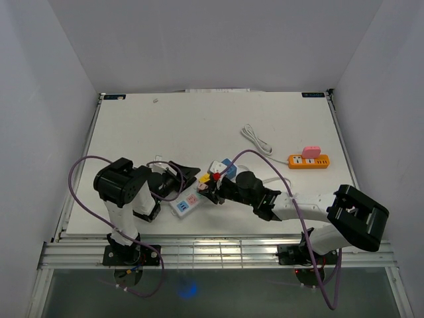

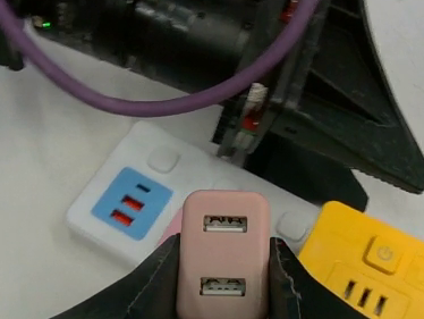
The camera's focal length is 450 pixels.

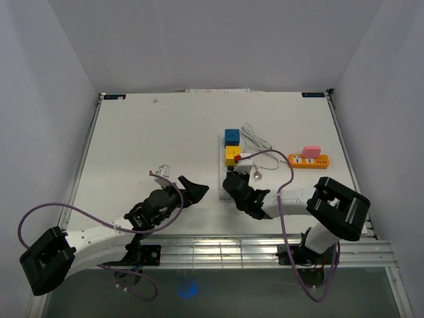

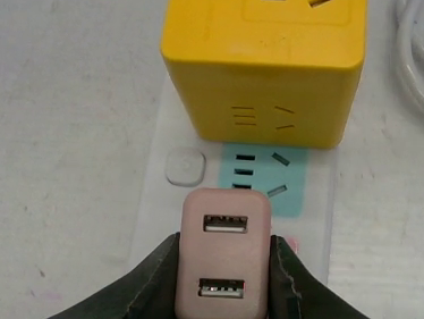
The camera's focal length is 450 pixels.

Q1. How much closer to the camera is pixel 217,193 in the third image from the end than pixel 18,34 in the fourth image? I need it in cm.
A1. 12.6 cm

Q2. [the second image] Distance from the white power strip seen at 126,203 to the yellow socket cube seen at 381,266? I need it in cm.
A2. 14.4 cm

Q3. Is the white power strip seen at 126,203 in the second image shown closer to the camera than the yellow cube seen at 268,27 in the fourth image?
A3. No

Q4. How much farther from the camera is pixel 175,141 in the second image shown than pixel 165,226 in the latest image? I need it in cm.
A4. 9.6 cm

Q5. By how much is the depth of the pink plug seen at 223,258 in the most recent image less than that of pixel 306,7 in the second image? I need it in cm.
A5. 5.8 cm

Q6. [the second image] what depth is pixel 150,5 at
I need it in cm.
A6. 21.2 cm

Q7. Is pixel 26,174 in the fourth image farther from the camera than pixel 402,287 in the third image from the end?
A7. Yes

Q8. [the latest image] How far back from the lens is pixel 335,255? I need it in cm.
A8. 18.2 cm

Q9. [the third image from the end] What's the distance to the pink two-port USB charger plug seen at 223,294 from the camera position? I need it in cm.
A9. 12.1 cm

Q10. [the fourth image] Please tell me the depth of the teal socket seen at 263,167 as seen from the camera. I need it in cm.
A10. 17.0 cm

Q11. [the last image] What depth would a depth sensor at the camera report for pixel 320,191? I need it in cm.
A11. 16.6 cm

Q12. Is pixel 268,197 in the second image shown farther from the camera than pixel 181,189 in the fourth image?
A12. Yes

